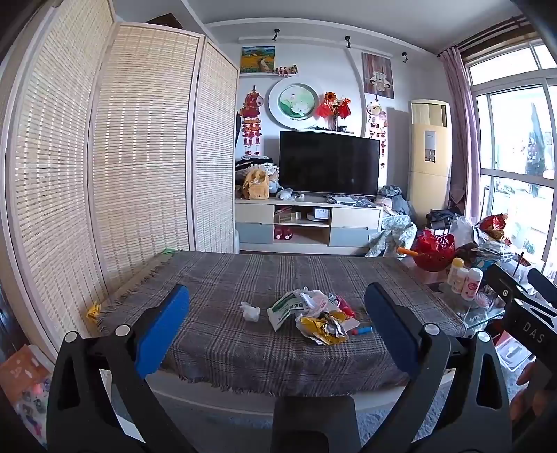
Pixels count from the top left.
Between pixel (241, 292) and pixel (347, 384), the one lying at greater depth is pixel (241, 292).
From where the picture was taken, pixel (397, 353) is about 7 centimeters away.
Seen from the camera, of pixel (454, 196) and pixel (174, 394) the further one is pixel (454, 196).
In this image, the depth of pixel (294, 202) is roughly 186 centimeters.
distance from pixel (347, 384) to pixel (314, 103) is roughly 241 centimeters
